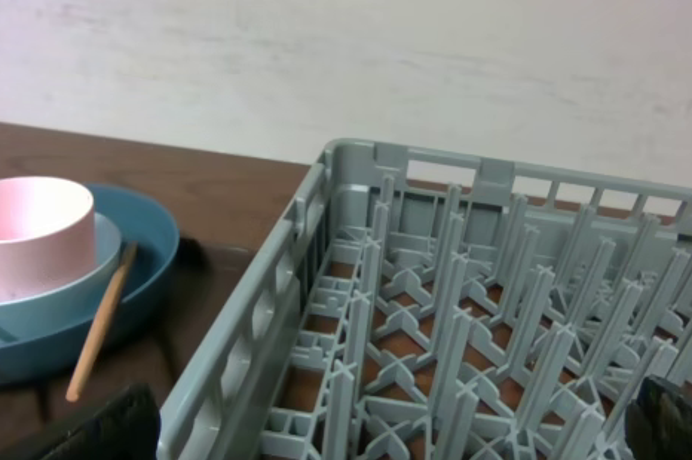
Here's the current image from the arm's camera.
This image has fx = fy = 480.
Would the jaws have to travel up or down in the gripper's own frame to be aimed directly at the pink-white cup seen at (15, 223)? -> In the gripper's own frame, pointing straight at the pink-white cup seen at (15, 223) requires the gripper to move down.
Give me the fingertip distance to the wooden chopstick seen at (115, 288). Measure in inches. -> The fingertips are 9.8 in from the wooden chopstick seen at (115, 288).
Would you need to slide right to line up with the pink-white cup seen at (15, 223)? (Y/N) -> N
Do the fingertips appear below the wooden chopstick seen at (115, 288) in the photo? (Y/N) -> Y.
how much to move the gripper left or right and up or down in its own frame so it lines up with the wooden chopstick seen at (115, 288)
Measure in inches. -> Aligning the claw with the wooden chopstick seen at (115, 288) in the gripper's frame takes 6.4 in to the left and 2.8 in down.
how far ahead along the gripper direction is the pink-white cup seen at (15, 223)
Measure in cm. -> 20.2 cm along the approach axis.
